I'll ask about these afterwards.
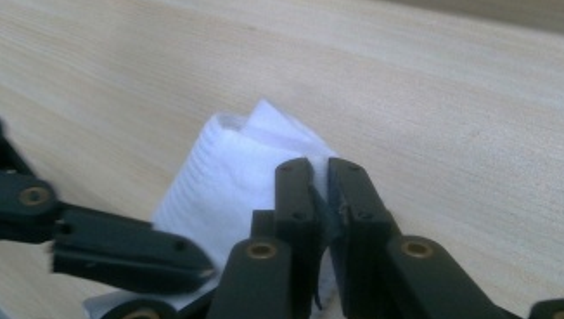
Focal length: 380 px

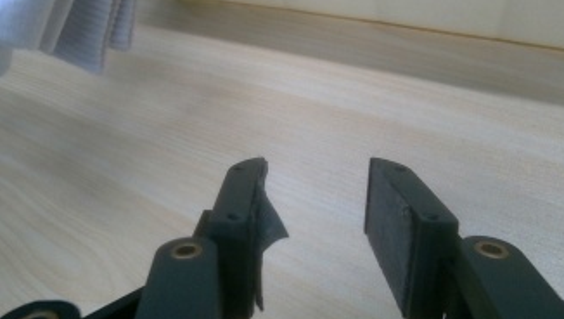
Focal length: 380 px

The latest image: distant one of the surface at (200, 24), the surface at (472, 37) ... the surface at (200, 24)
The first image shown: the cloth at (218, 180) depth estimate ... 109 millimetres
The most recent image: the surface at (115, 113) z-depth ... 238 millimetres
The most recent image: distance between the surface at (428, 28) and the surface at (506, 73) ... 43 millimetres
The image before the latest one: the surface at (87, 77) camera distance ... 221 millimetres
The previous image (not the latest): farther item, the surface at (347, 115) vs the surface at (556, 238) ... the surface at (347, 115)
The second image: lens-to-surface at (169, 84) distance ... 235 millimetres
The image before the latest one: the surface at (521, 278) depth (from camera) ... 124 millimetres
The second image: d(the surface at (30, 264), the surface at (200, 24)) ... 176 millimetres
